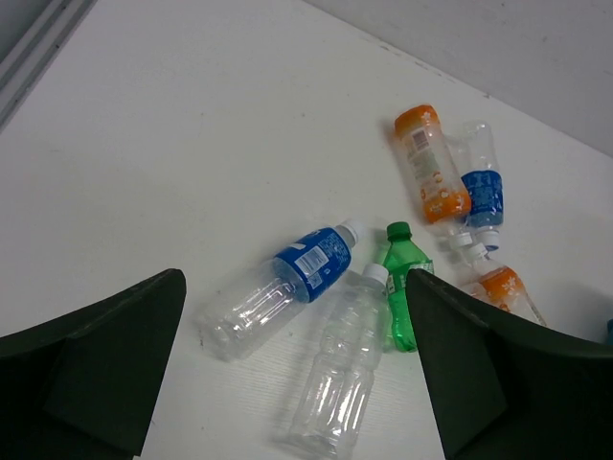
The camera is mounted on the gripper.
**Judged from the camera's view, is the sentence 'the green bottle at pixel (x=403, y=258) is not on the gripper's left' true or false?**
True

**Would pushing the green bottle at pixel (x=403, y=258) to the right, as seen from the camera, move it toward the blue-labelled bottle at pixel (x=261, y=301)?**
No

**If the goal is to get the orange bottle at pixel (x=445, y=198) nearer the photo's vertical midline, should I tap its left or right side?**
Right

